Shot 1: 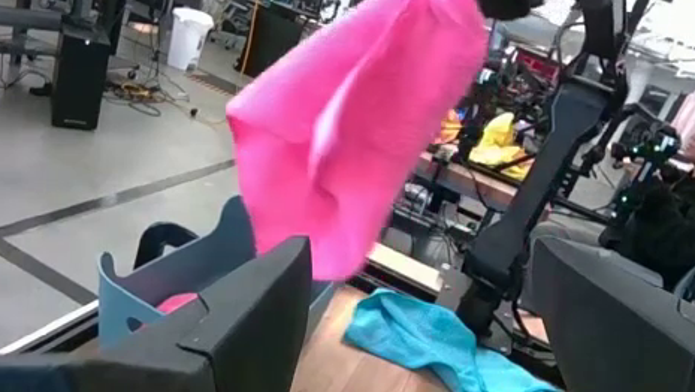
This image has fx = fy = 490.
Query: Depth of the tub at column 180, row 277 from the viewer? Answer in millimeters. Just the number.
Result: 594
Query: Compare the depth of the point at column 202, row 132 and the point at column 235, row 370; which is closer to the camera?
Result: point at column 235, row 370
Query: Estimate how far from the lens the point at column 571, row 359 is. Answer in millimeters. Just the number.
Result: 87
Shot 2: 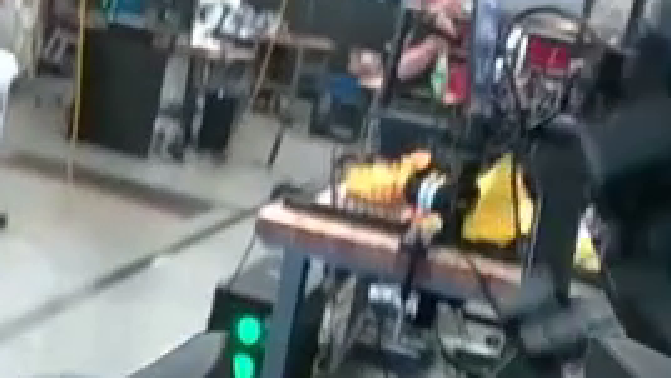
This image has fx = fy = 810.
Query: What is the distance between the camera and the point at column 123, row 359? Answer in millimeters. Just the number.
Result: 3048
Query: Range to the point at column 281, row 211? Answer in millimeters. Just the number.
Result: 1910
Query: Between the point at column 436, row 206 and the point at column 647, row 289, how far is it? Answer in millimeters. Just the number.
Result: 1575
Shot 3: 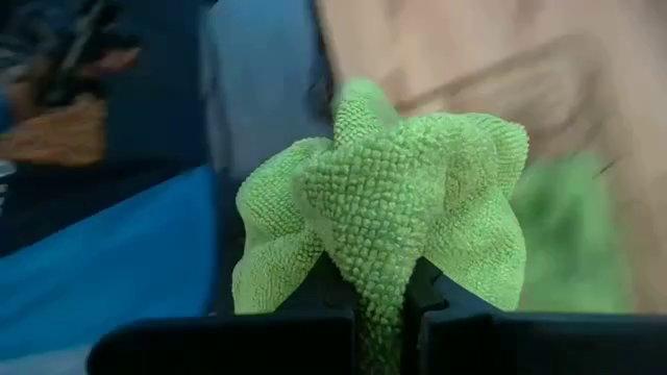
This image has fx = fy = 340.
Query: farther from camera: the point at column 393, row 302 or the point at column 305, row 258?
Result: point at column 305, row 258
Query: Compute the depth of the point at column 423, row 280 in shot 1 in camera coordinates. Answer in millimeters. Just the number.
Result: 833
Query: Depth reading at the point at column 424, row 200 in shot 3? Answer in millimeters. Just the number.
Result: 84
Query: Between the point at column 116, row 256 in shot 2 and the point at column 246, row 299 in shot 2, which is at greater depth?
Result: point at column 116, row 256 in shot 2
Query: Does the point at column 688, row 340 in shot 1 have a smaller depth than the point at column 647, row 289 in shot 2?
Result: yep
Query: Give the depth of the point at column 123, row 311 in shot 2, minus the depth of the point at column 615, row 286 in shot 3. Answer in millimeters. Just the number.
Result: 3199
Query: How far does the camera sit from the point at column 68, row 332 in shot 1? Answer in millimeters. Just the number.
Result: 501
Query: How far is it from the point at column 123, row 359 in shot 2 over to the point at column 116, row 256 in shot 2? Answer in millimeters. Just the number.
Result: 1210
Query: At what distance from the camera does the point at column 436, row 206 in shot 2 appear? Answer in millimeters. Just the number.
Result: 1935
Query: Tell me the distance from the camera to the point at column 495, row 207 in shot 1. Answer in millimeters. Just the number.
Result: 1719
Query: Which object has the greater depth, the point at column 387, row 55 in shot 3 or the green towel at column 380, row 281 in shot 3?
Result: point at column 387, row 55 in shot 3
